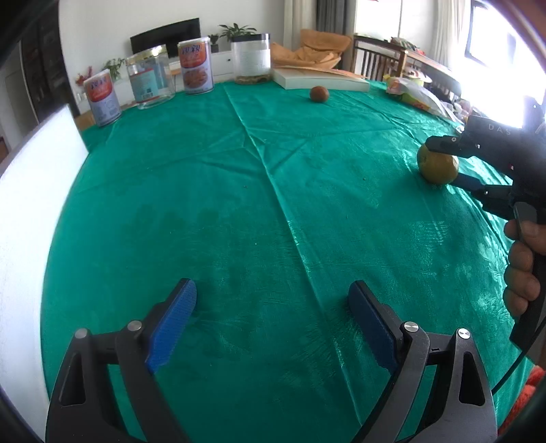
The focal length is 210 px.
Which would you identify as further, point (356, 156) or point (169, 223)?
point (356, 156)

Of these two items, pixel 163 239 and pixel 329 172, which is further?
pixel 329 172

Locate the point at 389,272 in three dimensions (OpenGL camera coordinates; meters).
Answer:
(0.079, -0.031, -0.121)

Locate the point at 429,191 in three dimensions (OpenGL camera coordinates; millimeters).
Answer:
(164, 35, -170)

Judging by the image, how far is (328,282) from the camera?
0.389 feet

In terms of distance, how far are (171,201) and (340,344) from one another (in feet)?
0.524

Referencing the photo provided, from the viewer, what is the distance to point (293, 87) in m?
0.341

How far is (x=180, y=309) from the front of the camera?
9.0 cm

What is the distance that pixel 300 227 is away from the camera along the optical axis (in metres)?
0.143

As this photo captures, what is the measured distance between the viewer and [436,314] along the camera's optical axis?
0.323ft

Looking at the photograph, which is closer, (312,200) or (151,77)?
(312,200)

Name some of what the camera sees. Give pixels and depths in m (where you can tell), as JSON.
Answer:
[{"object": "white slab", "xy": [31, 211]}, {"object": "small reddish fruit", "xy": [319, 94], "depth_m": 0.282}]

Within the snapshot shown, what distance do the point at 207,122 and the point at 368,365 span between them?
300 millimetres

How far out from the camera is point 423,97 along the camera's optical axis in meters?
0.318

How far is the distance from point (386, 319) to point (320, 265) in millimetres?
58

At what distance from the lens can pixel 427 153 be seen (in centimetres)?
16.4

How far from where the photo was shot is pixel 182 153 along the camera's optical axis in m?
0.204

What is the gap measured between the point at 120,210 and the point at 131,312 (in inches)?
3.90
